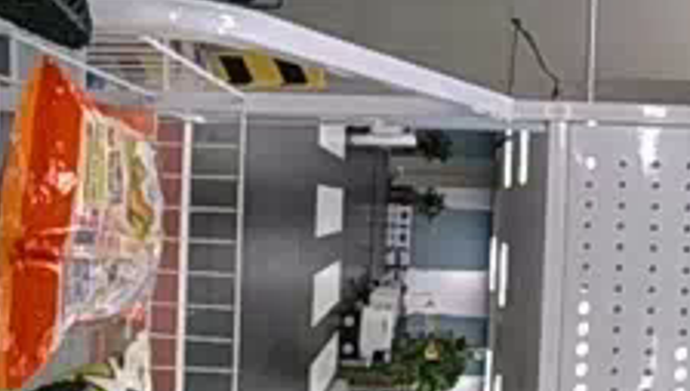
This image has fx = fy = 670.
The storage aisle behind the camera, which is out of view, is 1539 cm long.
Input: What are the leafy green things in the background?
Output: They look like plants.
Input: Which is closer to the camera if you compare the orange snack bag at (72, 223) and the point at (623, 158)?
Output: orange snack bag at (72, 223)
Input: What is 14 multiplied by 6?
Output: 14 multiplied by 6 is 84.
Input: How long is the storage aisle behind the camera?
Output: 1539 cm
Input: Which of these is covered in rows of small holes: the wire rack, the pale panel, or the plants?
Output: Panel
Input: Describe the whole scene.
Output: The view seems to be turned on its side, with a white wire rack and some shiny plastic packaging close to the camera. Beyond the rack there is a dark grey surface with pale rectangles, some green plants and a blue and white background. A pale panel dotted with holes fills the right side.
